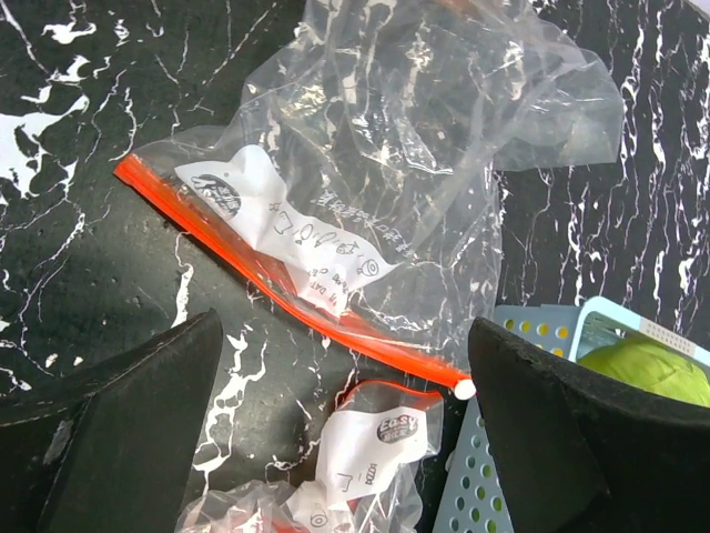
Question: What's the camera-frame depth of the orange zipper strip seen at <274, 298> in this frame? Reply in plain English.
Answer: 25.9 centimetres from the camera.

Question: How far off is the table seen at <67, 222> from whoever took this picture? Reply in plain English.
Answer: It's about 21.7 centimetres away.

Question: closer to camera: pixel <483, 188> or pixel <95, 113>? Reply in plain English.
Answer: Pixel <95, 113>, by the look of it.

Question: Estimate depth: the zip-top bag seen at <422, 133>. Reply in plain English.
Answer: 31.4 centimetres or so.

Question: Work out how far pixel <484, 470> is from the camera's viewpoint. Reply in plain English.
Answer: That's 29.8 centimetres.

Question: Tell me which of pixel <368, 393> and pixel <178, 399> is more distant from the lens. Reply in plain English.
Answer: It's pixel <368, 393>.

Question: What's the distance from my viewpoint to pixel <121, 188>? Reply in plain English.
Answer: 22.7 centimetres, roughly.

